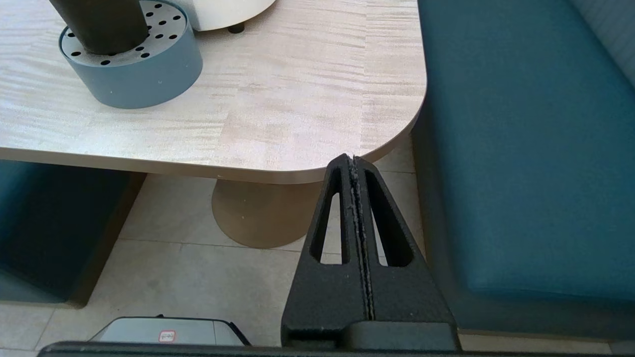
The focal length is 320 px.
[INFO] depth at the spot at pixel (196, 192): 43.5 inches
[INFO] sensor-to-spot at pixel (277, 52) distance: 14.3 inches
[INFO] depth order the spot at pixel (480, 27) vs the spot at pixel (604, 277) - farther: The spot at pixel (480, 27)
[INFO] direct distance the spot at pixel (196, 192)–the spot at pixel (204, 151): 34.5 inches
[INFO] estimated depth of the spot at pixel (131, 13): 11.5 inches
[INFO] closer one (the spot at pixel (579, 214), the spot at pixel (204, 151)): The spot at pixel (204, 151)
